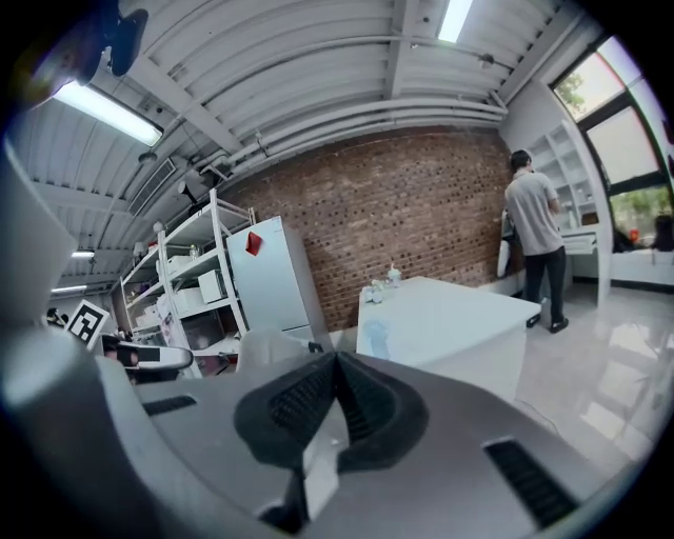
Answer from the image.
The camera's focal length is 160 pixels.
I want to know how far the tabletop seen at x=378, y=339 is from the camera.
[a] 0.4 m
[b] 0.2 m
a

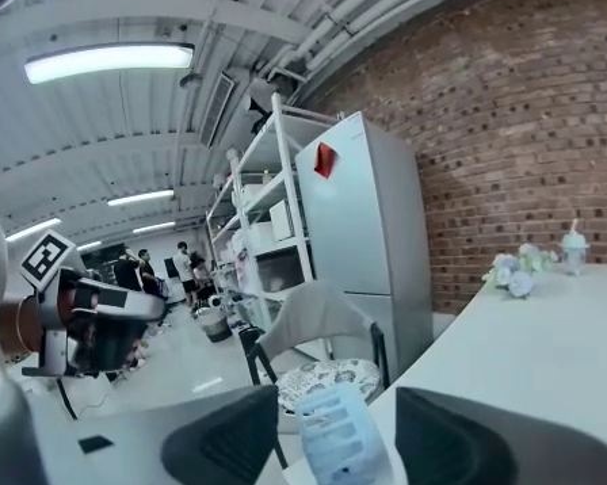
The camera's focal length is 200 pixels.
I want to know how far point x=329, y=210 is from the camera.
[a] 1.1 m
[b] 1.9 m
a

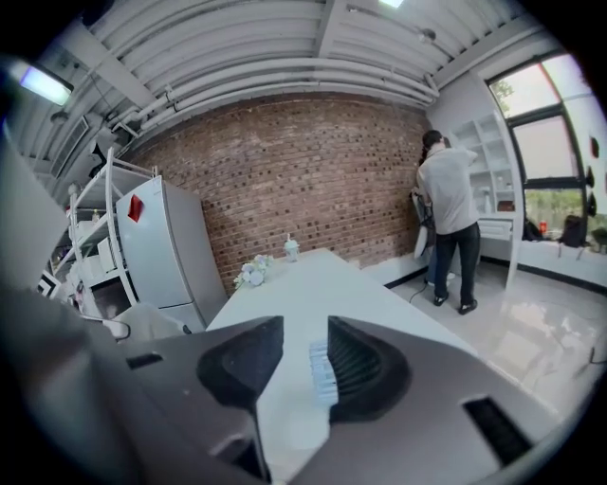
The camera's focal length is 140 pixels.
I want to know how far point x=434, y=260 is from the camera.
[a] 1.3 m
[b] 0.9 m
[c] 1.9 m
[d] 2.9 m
a

